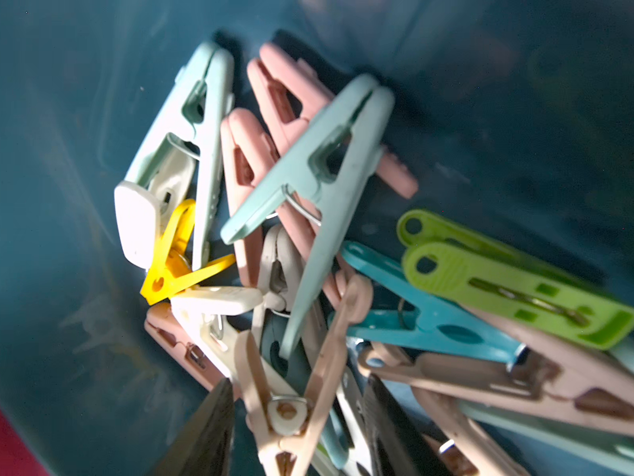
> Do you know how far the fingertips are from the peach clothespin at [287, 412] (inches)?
Approximately 0.3 inches.
